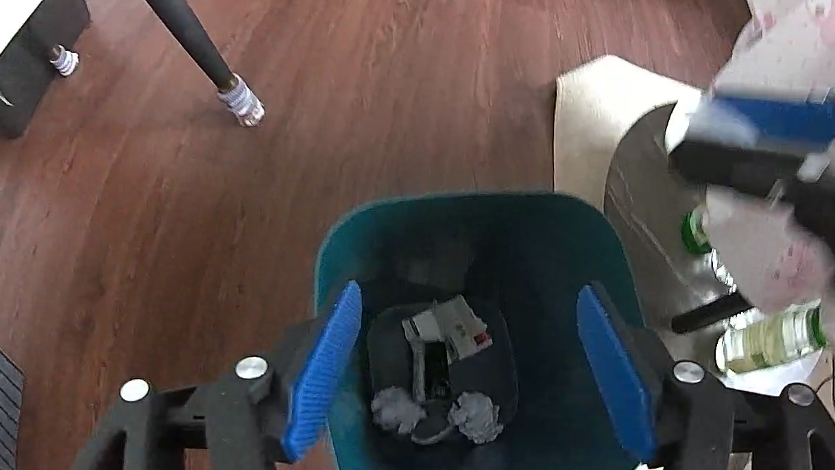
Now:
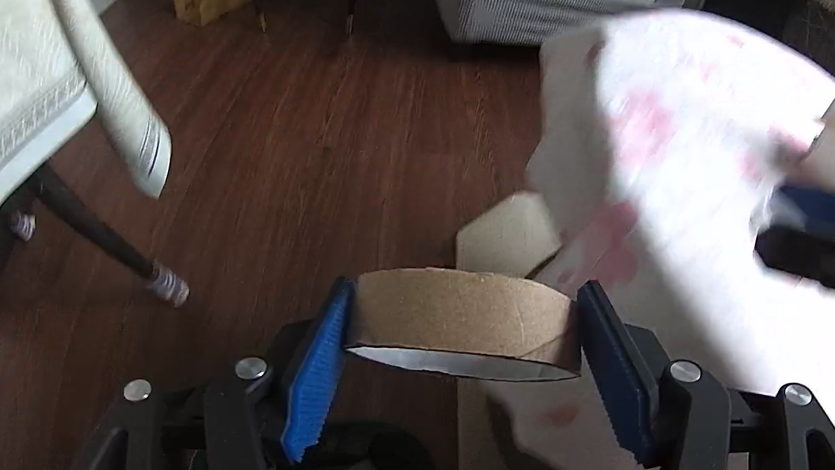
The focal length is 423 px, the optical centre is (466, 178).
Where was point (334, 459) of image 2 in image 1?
[421, 294]
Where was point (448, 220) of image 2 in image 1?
[545, 67]
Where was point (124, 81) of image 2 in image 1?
out of view
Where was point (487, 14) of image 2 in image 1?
out of view
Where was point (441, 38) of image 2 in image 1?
out of view
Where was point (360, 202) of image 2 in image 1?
[457, 38]
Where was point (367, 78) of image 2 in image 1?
out of view
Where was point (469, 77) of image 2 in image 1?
out of view
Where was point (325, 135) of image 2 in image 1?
out of view
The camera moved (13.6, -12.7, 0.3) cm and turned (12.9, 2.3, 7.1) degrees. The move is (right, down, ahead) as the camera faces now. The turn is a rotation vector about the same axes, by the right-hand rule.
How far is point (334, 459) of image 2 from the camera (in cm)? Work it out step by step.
Match in image 1: (421, 294)
Lens distortion: too large to triangulate
Estimated depth ≈ 46.1 cm
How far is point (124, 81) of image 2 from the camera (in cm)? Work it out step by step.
Match in image 1: out of view, so can't triangulate
Estimated depth ≈ 31.9 cm
